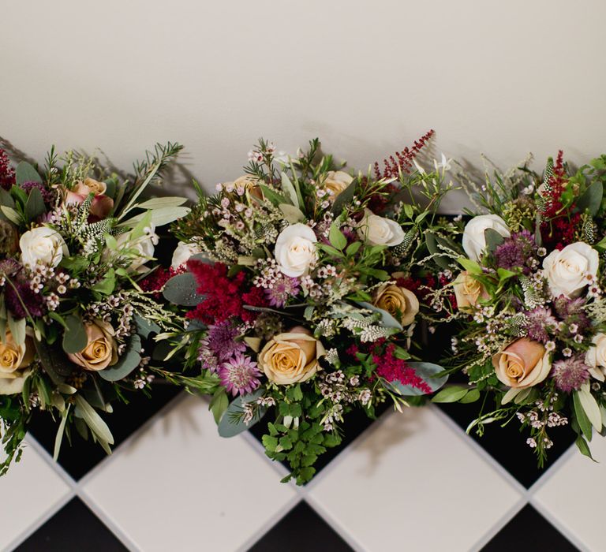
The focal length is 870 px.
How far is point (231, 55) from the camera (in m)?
0.832
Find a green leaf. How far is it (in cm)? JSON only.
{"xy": [158, 216], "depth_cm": 89.3}
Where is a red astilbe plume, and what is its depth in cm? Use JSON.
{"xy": [222, 294], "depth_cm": 81.3}
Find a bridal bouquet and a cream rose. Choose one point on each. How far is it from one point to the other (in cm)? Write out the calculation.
Bridal bouquet: pixel (305, 296), depth: about 84.2 cm
Cream rose: pixel (291, 356), depth: about 83.5 cm
Offset in the image plane: about 6.0 cm
Depth offset = 84.2 - 83.5 = 0.7 cm
Total distance = sqrt(offset in the image plane^2 + depth offset^2) = sqrt(6.0^2 + 0.7^2) = 6.0 cm
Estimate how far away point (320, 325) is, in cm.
85.2
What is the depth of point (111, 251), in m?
0.869
